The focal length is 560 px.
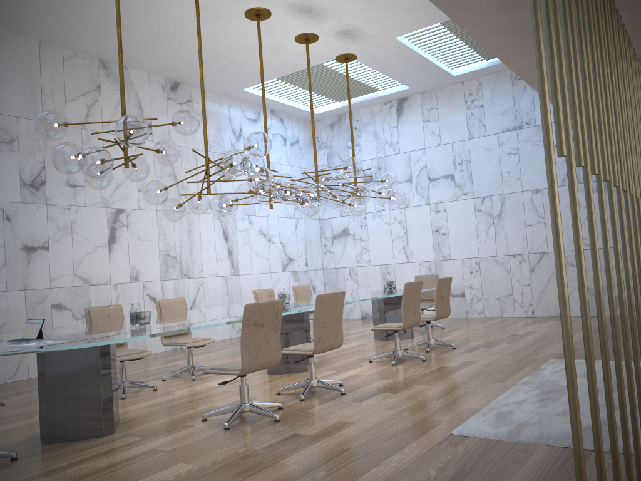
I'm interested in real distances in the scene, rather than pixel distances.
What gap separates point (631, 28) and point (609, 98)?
1.38 m

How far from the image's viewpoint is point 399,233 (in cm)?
1268

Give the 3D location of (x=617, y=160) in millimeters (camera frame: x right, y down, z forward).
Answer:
(1238, -335, 2314)

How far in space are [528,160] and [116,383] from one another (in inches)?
353

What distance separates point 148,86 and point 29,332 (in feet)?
21.5

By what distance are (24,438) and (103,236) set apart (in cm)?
477

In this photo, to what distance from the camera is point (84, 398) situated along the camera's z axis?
4.50m

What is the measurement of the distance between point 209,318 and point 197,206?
1.72m

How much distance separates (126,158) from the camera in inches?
210

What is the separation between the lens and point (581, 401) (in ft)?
14.5

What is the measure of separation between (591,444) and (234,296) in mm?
8544

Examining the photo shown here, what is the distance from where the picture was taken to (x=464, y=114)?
11789mm

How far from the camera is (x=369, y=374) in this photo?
6.34 m

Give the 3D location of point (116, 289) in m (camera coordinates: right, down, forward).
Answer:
(-3.34, 0.79, 9.09)

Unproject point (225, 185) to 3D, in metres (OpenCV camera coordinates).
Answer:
(-1.95, -1.13, 11.36)

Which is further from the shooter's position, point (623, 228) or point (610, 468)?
point (610, 468)

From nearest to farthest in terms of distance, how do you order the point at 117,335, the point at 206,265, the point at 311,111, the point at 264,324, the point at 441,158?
the point at 117,335
the point at 264,324
the point at 311,111
the point at 206,265
the point at 441,158

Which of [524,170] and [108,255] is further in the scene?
[524,170]

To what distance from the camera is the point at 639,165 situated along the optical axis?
3.02 meters

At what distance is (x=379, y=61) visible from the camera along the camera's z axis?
10260mm

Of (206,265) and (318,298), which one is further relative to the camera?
(206,265)

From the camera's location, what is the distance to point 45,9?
7483 millimetres

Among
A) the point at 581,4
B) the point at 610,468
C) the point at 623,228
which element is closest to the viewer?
the point at 581,4
